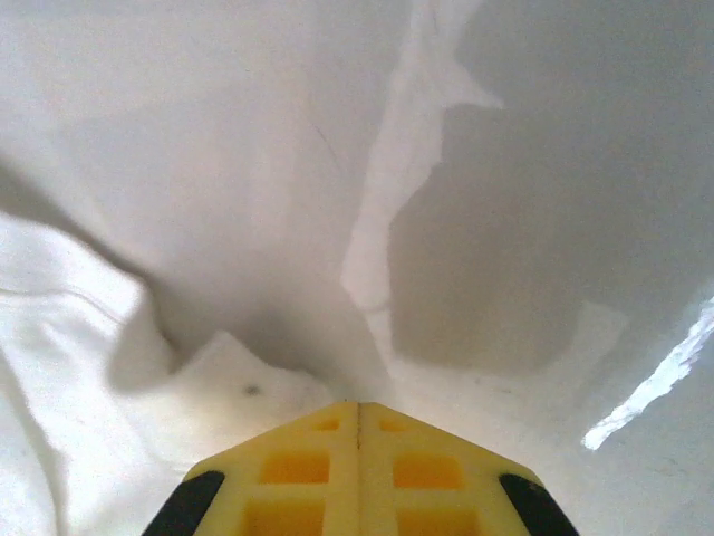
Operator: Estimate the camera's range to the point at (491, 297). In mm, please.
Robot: About 82 millimeters
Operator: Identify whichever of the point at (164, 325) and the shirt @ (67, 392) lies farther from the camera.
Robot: The shirt @ (67, 392)
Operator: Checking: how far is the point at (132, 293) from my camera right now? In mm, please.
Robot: About 121 millimeters
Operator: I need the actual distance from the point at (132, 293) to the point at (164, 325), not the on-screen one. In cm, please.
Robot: About 1.4 centimeters
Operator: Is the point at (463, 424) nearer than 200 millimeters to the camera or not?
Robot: Yes
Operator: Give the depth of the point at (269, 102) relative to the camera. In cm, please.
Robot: About 8.1 centimeters
